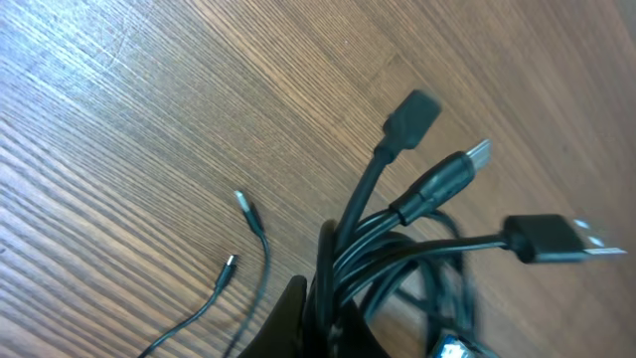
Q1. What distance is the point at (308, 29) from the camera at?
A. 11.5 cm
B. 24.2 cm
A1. B

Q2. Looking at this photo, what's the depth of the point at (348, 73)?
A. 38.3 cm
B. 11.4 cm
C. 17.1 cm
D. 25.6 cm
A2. D

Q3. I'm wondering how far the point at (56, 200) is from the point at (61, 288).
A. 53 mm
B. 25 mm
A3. A

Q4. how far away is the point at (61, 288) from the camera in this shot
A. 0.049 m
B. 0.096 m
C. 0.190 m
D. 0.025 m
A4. C

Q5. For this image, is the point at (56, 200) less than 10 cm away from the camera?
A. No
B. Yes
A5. A

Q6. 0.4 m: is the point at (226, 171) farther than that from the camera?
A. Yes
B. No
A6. B

